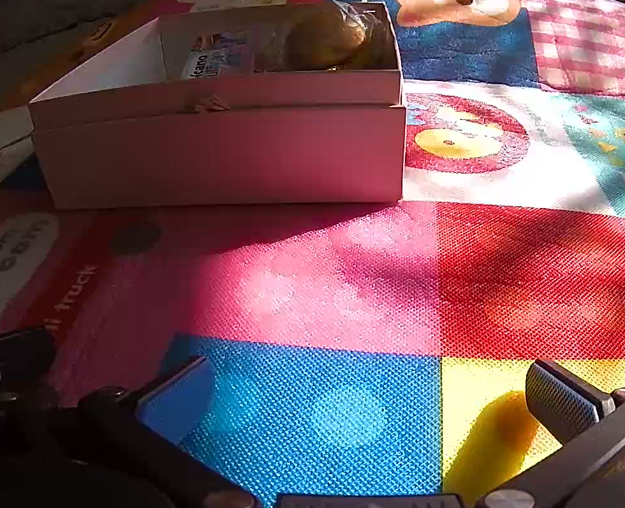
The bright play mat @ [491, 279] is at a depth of 187 mm.
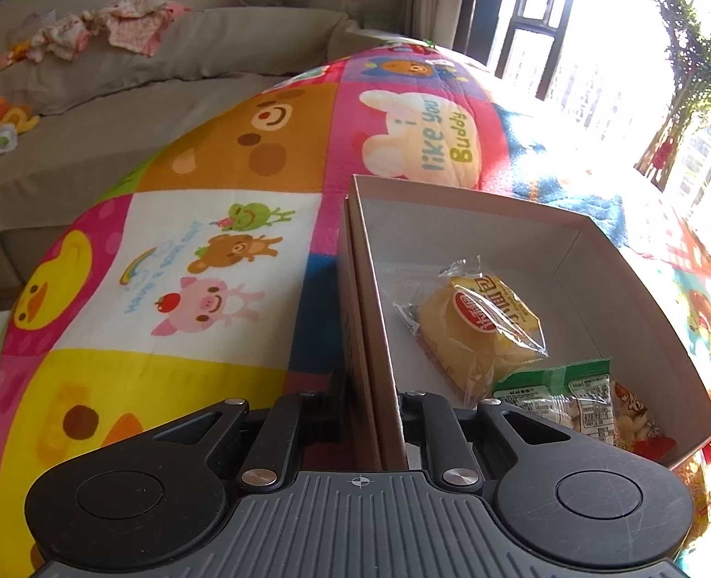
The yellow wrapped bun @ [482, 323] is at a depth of 163 mm.
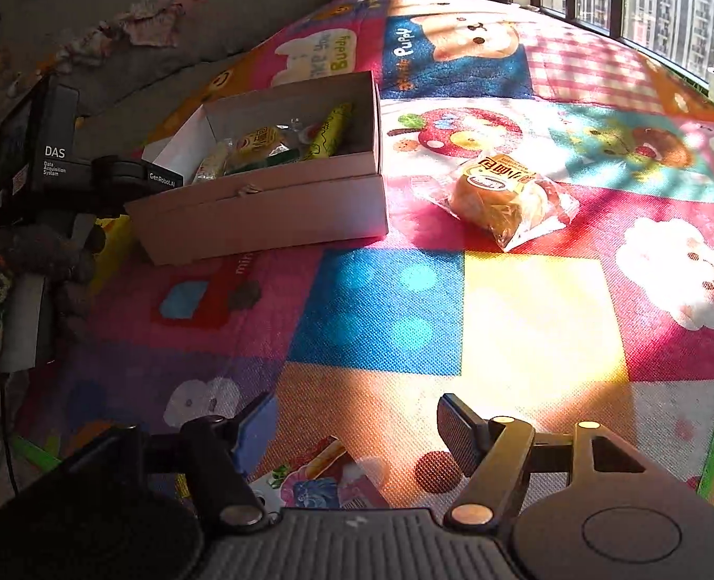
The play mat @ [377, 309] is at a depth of 238 mm.
